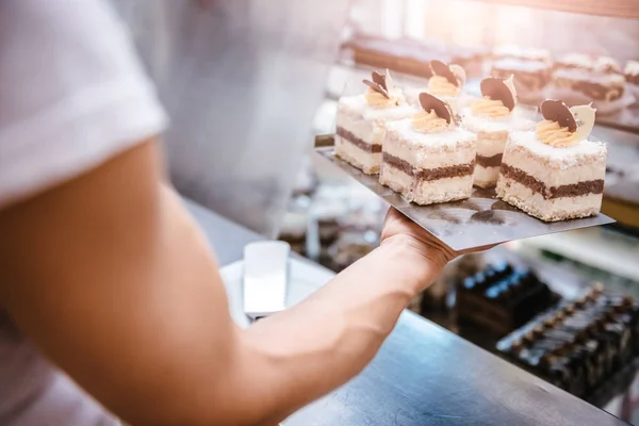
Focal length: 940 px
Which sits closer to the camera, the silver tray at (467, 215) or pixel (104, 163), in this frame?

pixel (104, 163)

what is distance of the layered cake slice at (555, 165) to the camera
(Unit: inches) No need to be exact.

27 in

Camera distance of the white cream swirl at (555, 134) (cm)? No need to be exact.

70 cm

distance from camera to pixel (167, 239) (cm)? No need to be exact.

41 cm

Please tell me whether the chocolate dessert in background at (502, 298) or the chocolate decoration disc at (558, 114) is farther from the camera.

the chocolate dessert in background

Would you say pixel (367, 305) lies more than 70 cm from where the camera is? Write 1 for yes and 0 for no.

0

